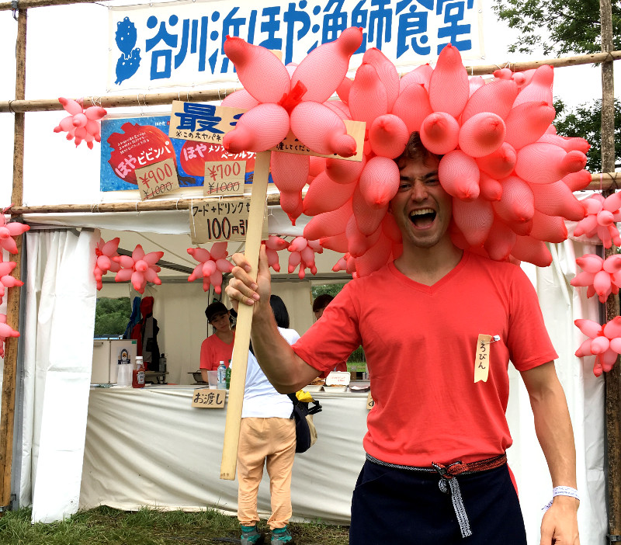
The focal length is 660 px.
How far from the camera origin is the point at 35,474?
5422 mm

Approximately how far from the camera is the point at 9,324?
5348mm

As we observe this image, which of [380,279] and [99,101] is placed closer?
[380,279]

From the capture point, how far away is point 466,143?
176 cm

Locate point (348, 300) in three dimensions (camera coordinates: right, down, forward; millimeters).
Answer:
(114, 82, 1959)

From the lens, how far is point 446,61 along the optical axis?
182 centimetres

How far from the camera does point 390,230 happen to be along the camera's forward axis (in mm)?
2061

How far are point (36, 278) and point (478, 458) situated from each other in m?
4.69

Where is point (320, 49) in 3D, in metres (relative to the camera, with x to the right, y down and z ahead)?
(0.03, -0.61, 1.81)

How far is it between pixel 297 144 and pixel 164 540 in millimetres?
4069

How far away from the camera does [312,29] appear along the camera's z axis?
5145 mm

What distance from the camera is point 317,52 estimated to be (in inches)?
71.0

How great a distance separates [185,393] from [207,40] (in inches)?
115

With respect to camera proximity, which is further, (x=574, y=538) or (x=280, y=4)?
(x=280, y=4)

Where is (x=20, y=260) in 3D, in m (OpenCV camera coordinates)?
(-2.41, -0.10, 5.50)

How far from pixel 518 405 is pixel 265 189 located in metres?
3.38

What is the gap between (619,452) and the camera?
4.43 metres

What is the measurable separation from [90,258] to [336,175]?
4030 millimetres

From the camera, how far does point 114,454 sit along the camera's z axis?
19.2 feet

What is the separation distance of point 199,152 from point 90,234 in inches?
45.3

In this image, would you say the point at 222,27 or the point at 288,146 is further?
the point at 222,27
